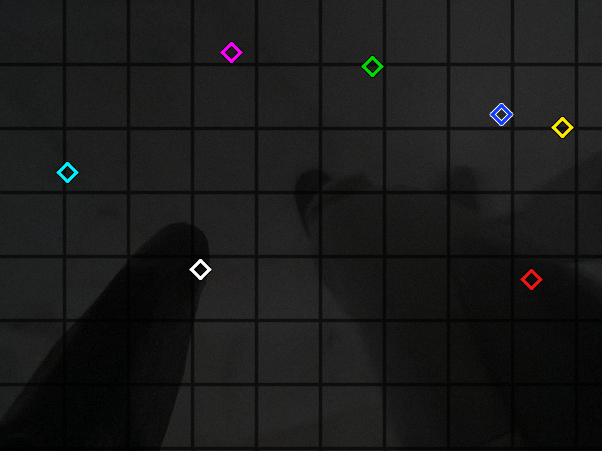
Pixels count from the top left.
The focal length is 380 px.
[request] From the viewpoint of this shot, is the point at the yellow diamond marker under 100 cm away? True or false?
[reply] true
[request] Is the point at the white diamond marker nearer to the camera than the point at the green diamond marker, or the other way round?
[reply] point at the white diamond marker
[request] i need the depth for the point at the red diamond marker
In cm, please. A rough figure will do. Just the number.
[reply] 7
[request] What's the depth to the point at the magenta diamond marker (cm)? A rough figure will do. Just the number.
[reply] 57
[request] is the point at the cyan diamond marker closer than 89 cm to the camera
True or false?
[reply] true
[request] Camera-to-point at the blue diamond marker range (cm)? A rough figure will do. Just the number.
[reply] 57
